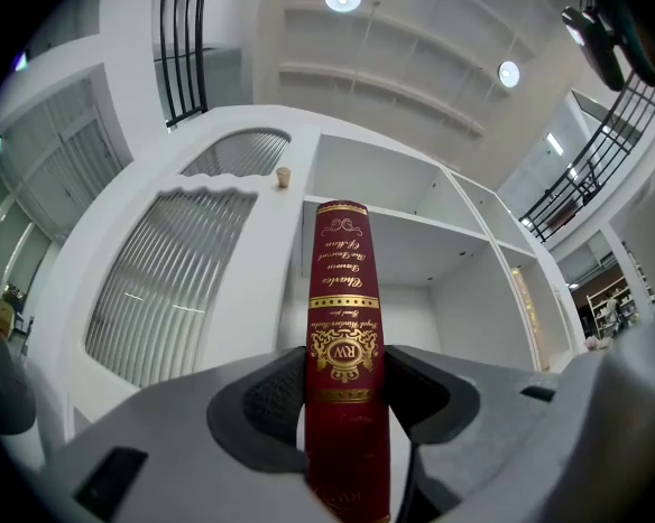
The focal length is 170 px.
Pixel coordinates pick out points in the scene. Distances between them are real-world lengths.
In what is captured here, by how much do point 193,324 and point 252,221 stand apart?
122 millimetres

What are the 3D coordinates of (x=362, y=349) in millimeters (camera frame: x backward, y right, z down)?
(-81, 18, 46)

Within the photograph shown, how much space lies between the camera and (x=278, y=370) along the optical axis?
0.207 ft

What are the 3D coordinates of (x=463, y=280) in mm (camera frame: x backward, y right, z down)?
(-336, 329, 45)

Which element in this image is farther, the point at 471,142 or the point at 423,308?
the point at 471,142

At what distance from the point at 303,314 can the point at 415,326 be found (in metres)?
0.296

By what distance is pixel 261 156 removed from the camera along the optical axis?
307 mm

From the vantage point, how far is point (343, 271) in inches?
3.90

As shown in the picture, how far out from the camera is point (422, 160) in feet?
1.417

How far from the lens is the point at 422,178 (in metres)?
0.477

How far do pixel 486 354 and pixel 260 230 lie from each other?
1.509 ft

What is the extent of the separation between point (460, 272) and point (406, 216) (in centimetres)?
24.2

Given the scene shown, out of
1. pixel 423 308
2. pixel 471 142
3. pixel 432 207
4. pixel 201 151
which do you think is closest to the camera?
pixel 201 151

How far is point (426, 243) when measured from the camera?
29.9cm

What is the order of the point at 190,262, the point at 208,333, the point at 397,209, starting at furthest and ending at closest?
the point at 397,209 → the point at 190,262 → the point at 208,333

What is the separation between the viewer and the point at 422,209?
1.744ft

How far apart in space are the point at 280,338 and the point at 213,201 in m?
0.205

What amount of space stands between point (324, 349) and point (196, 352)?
0.118m

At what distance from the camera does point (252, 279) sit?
0.485 feet

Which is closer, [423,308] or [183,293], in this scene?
[183,293]

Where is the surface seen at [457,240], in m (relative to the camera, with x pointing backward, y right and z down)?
(-0.283, 0.257, -0.045)

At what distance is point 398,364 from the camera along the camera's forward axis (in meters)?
0.069

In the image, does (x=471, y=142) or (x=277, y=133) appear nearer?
(x=277, y=133)
